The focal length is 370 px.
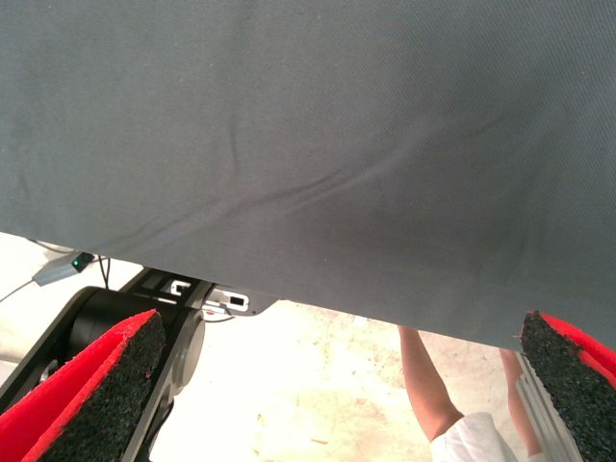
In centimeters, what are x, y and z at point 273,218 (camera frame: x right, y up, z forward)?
(-2.0, 1.1, 20.6)

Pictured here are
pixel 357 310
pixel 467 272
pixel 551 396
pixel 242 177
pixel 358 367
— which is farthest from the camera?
pixel 358 367

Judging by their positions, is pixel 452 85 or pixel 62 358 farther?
pixel 62 358

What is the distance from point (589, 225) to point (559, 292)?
0.046 m

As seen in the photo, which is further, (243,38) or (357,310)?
(357,310)

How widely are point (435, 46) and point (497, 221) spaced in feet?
0.311

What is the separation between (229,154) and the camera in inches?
7.35

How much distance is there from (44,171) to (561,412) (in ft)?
0.802

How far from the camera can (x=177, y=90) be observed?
0.171 m

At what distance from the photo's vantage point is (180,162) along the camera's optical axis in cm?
19.1

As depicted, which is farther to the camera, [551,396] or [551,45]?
[551,45]

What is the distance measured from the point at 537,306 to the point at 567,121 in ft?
0.374

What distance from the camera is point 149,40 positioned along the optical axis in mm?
160

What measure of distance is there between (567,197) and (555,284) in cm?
5.8

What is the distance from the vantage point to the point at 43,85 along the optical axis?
174 mm

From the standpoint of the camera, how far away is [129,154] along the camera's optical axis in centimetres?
19.0

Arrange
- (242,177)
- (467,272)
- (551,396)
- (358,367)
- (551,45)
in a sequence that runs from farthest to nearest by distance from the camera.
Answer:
(358,367)
(467,272)
(242,177)
(551,45)
(551,396)

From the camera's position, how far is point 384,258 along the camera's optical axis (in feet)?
0.703

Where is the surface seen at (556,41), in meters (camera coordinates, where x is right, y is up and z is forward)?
(0.099, 0.079, 0.147)

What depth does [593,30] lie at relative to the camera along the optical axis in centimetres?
14.4

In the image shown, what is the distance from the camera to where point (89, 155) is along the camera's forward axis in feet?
0.631

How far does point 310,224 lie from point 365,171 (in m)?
0.043

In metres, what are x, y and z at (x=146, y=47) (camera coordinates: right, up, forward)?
(-0.072, 0.084, 0.162)
